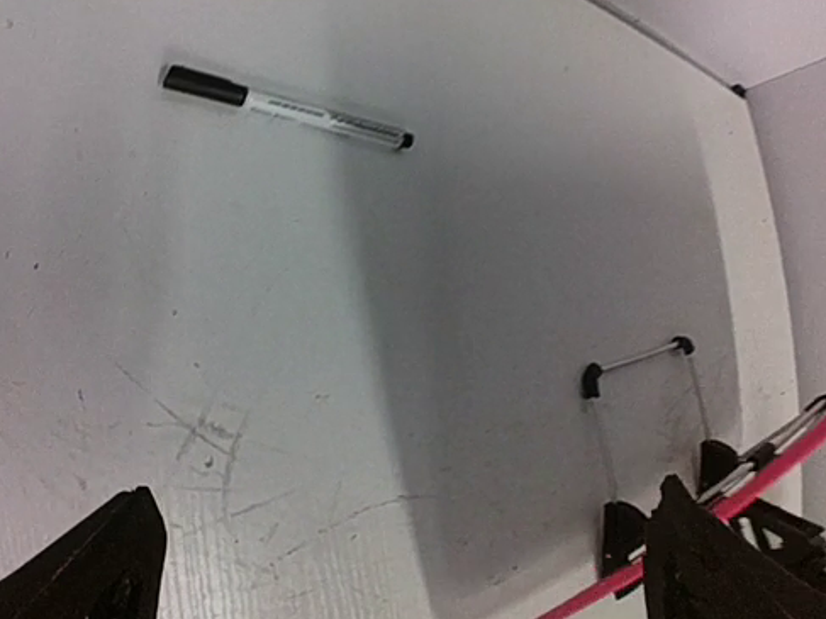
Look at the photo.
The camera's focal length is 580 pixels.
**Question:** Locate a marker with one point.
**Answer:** [284, 109]

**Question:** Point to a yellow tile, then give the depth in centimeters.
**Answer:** I can't see the yellow tile here.

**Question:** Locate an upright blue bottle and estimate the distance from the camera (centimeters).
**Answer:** I can't spot any upright blue bottle.

